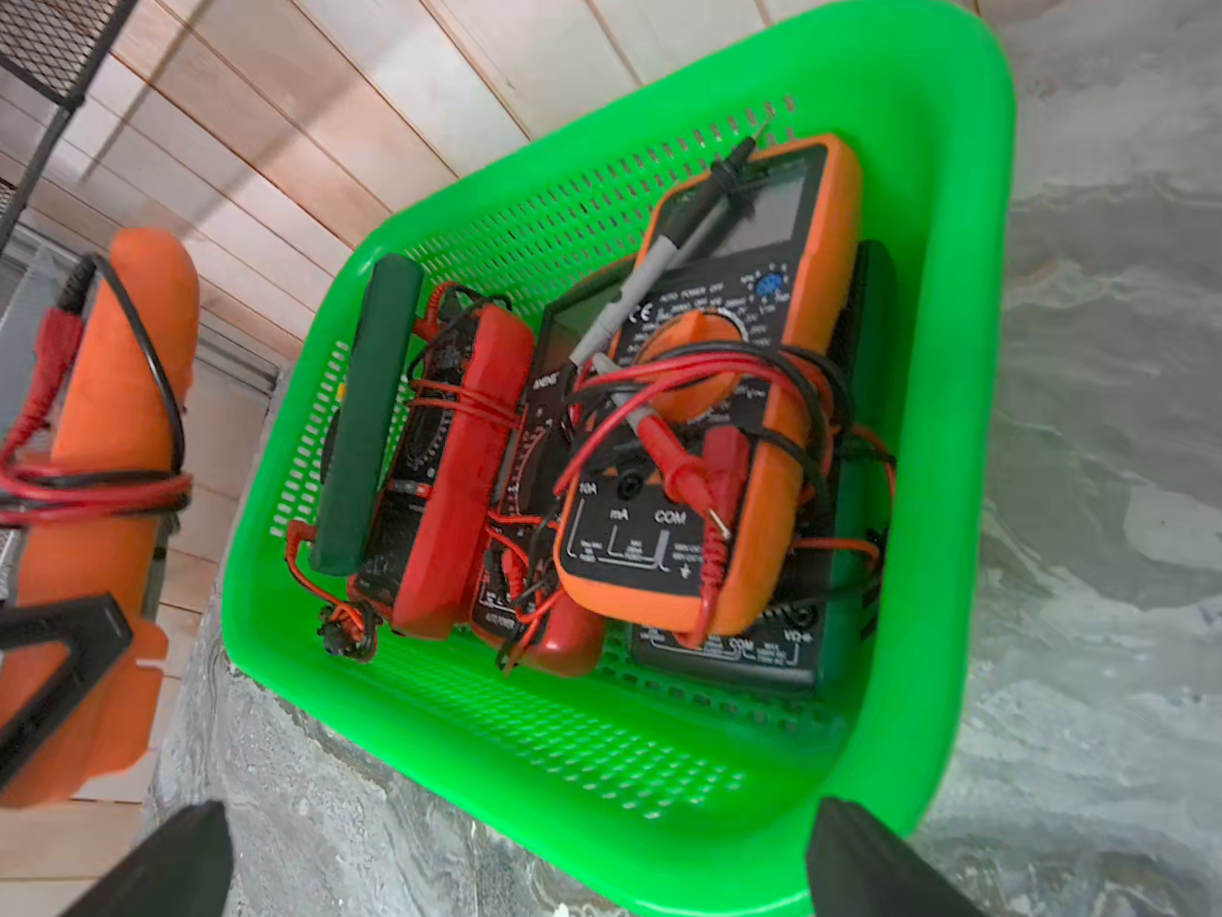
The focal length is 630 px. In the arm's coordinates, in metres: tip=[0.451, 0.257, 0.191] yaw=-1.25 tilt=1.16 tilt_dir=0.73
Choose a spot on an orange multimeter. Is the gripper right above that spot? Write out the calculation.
Orange multimeter: pixel (757, 282)
Where the gripper would land: (751, 861)
Error right in the picture ≈ 0.027 m
Error up in the picture ≈ 0.162 m
Picture right, in the arm's axes = (cos(yaw), sin(yaw)) = (cos(-1.25), sin(-1.25)) = (0.315, -0.949)
Picture up, in the arm's axes = (-sin(yaw), cos(yaw)) = (0.949, 0.315)
Move = error right · picture right + error up · picture up = 0.027 · (0.315, -0.949) + 0.162 · (0.949, 0.315) = (0.162, 0.025) m
New position = tip + move = (0.451, 0.257) + (0.162, 0.025) = (0.613, 0.282) m
Distance to move = √(0.162² + 0.025²) = 0.164 m
Lined up (within 0.02 m)? 0.164 ≥ 0.02, so no
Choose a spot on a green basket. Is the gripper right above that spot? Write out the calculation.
Green basket: pixel (650, 778)
Where the gripper would land: (751, 861)
Error right in the picture ≈ -0.043 m
Error up in the picture ≈ 0.023 m
Picture right, in the arm's axes = (cos(yaw), sin(yaw)) = (cos(-1.25), sin(-1.25)) = (0.315, -0.949)
Picture up, in the arm's axes = (-sin(yaw), cos(yaw)) = (0.949, 0.315)
Move = error right · picture right + error up · picture up = -0.043 · (0.315, -0.949) + 0.023 · (0.949, 0.315) = (0.008, 0.048) m
New position = tip + move = (0.451, 0.257) + (0.008, 0.048) = (0.459, 0.305) m
Distance to move = √(0.008² + 0.048²) = 0.049 m
Lined up (within 0.02 m)? 0.049 ≥ 0.02, so no
